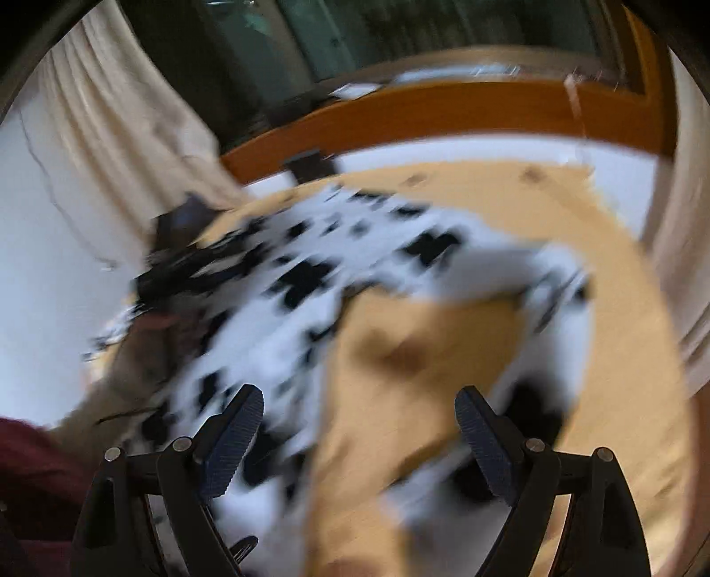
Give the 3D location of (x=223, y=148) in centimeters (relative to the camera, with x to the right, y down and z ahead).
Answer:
(-38.8, -45.5, 62.3)

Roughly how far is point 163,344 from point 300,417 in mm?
209

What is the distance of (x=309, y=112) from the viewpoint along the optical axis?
45.8 cm

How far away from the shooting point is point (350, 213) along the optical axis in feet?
1.186

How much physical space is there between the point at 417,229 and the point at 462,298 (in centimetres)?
10.7

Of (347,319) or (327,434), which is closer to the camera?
(327,434)

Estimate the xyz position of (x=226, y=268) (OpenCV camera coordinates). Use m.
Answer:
(-0.206, -0.060, 0.390)

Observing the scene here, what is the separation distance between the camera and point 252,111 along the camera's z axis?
601 mm

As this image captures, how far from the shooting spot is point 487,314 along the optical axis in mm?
207

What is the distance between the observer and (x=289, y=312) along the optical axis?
266 mm

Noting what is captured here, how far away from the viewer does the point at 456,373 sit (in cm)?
18.5

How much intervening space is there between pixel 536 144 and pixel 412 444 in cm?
50.1

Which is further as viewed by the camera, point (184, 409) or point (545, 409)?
point (184, 409)

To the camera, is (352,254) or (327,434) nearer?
(327,434)

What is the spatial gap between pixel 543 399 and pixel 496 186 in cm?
31.7

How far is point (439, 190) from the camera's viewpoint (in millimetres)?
361

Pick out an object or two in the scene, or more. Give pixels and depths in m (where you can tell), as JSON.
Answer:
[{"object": "dark red sleeve", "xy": [31, 471]}, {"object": "tan towel", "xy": [400, 369], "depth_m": 0.202}, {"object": "cream curtain", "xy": [120, 133]}]

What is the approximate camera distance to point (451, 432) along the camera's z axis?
158 mm
